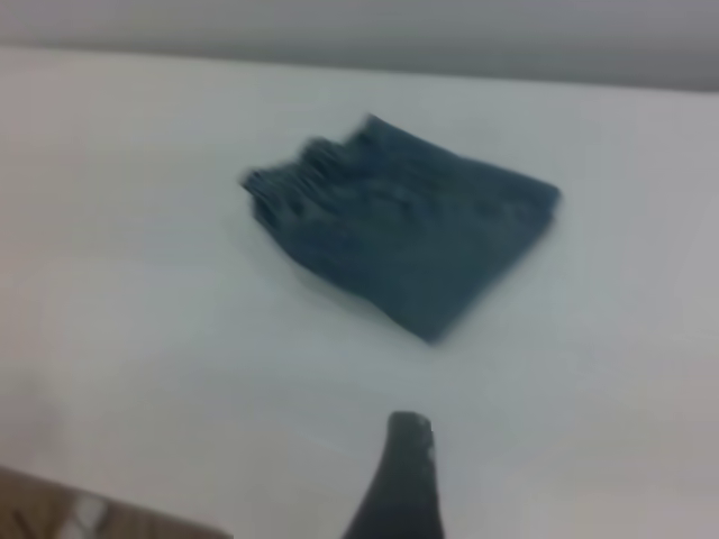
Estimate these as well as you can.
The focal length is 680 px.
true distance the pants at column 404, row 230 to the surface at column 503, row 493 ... 258 mm
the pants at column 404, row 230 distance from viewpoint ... 656 mm
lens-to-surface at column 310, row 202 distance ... 662 mm
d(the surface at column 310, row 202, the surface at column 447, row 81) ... 278 mm
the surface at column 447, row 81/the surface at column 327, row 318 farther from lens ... the surface at column 447, row 81
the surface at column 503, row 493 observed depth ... 514 mm
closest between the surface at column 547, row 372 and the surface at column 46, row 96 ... the surface at column 547, row 372
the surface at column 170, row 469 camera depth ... 568 mm
